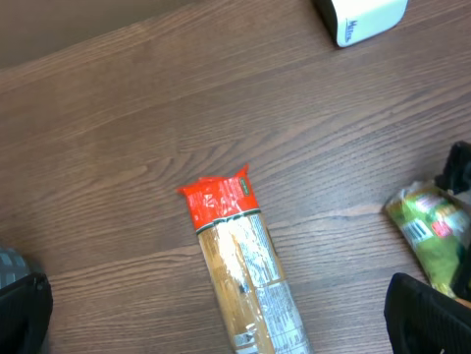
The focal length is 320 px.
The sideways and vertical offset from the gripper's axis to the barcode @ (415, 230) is 8.2 inches right and 4.7 inches down.
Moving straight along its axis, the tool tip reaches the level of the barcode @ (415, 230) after 7.9 inches.
